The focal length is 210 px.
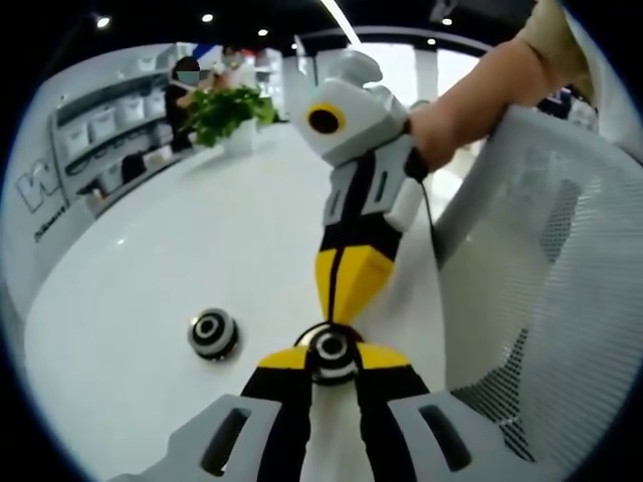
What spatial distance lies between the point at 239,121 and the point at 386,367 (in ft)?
2.595

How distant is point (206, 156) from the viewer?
0.877m

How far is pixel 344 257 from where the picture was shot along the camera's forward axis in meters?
0.128

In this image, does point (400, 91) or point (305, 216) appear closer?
point (305, 216)

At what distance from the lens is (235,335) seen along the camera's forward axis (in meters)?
0.143

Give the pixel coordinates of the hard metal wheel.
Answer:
(332, 347)

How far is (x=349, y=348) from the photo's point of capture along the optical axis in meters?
0.120

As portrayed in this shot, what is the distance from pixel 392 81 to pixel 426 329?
17.532 feet

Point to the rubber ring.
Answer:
[332, 375]

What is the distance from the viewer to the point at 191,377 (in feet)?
0.397

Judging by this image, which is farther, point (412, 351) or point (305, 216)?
point (305, 216)

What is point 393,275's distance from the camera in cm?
19.4

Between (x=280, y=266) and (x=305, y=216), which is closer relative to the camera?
(x=280, y=266)

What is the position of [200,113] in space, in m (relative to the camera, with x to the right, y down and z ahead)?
(-0.447, -0.466, 0.539)

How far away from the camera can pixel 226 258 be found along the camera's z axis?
23.2cm

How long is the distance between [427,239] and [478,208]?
72 millimetres

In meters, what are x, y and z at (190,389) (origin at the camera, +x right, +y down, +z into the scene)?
(-0.107, 0.109, 0.113)

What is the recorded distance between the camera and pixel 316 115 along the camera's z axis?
0.131 m

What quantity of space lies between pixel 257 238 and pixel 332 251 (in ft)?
0.488
